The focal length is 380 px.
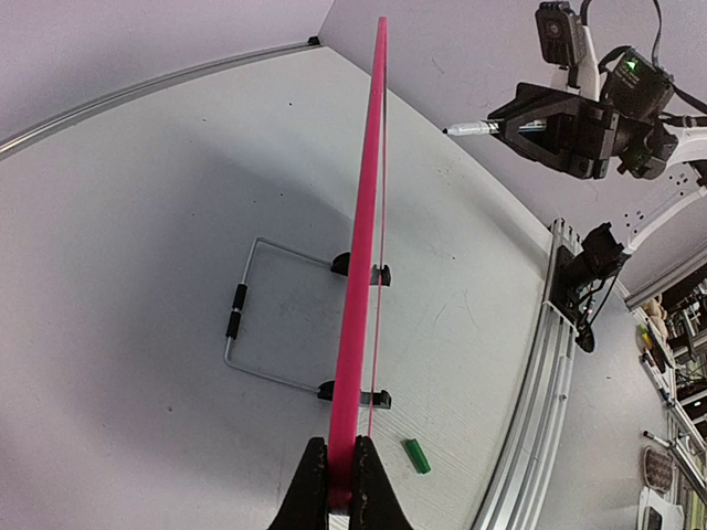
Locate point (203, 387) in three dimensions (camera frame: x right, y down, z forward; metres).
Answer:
(-0.129, 0.119, 0.317)

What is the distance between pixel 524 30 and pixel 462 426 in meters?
0.735

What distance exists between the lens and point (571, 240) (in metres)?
0.786

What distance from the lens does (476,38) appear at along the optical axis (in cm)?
67.7

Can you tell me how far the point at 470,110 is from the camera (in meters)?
0.780

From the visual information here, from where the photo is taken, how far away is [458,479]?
14.31 inches

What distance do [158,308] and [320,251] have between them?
20.9 cm

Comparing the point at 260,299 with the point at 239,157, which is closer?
the point at 260,299

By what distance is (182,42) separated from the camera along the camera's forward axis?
0.525 meters

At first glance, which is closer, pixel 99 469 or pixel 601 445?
pixel 99 469

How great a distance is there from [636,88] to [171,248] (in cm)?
50.1

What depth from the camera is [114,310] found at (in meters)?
0.315

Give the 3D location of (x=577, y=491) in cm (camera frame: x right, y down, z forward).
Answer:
(34.6, 34.7, 40.9)

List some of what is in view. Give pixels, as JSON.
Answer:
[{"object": "wire stand", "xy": [234, 324]}]

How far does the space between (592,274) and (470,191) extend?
29.2 cm

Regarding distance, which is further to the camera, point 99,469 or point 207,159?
point 207,159

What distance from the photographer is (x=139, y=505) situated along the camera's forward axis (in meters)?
0.232

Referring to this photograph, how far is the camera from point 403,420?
0.383 m
